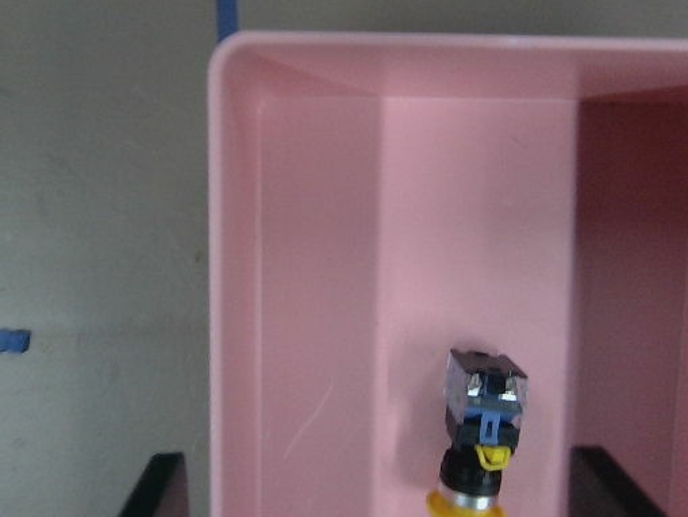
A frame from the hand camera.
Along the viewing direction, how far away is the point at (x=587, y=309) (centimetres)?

Close to 32.4 centimetres.

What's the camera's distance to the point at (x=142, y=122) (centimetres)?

29.6 centimetres.

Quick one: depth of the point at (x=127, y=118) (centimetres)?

29.6 centimetres or so.

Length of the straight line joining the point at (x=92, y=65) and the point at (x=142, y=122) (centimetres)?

Best guess: 3.5 centimetres.

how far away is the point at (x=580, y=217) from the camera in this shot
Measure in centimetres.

The depth is 31.7 centimetres.

